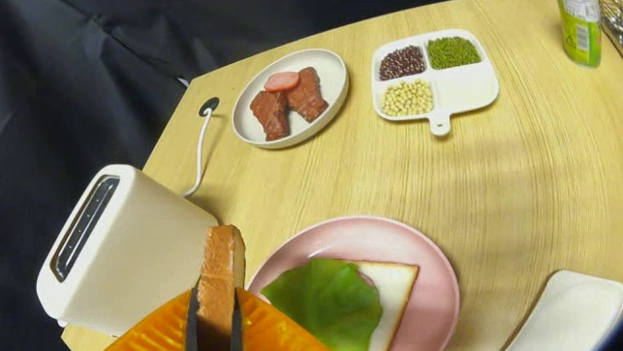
Distance of the upright bread slice located at (221, 257) from the lens? (in centimetres)

14.3 centimetres

depth from camera for the spot at pixel (352, 320)
(in centimetres)

23.3 centimetres

Estimate, in the real 3D scene, the distance from the spot at pixel (241, 111) to the upright bread slice located at (221, 257). (in centimetres)

41.3 centimetres

How much distance separates the camera from the spot at pixel (401, 72)? (in centimetres)

38.3 centimetres

Can you tell if the spot at pixel (413, 107) is closer to the camera than the spot at pixel (241, 111)? True or false?

true

Depth to the spot at pixel (404, 49), please. (in centimetres)

40.1 centimetres

How far back from the lens is the spot at pixel (8, 331)? (in centimetres)

52.2 centimetres

distance from camera to the spot at pixel (243, 195)? (in centimetres)

41.9 centimetres

